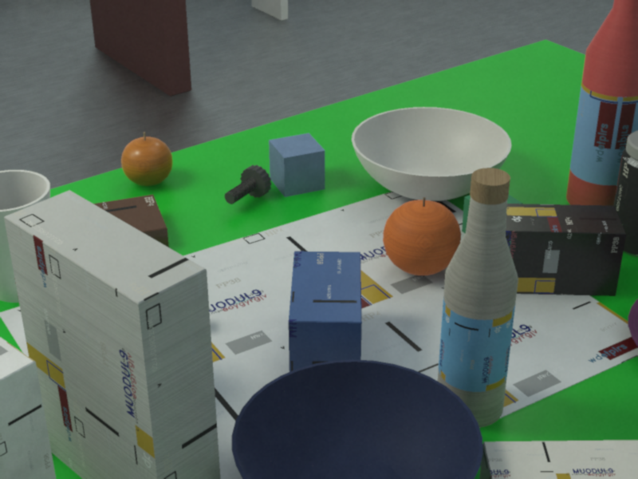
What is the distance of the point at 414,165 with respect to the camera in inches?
52.66

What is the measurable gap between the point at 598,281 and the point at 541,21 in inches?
114.77

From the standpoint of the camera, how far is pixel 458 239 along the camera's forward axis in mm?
1103

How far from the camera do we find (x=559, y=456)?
2.718ft

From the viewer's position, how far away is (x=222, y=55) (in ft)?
11.640

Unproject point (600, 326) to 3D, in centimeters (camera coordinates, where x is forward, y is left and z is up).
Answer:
(104.8, -28.0, -8.6)

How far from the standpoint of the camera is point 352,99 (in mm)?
1531

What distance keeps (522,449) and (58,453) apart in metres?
0.382

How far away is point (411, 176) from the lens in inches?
47.16

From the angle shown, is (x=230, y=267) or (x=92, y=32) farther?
(x=92, y=32)

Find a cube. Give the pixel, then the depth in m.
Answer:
[297,164], 1.263 m

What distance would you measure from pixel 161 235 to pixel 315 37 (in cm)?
263.3

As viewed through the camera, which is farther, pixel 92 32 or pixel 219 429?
pixel 92 32

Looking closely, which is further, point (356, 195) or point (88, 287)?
point (356, 195)

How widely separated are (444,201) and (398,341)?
0.950ft

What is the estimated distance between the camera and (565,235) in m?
1.058

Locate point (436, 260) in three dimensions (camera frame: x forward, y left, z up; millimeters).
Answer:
(1089, -122, -22)

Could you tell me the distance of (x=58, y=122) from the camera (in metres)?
3.090
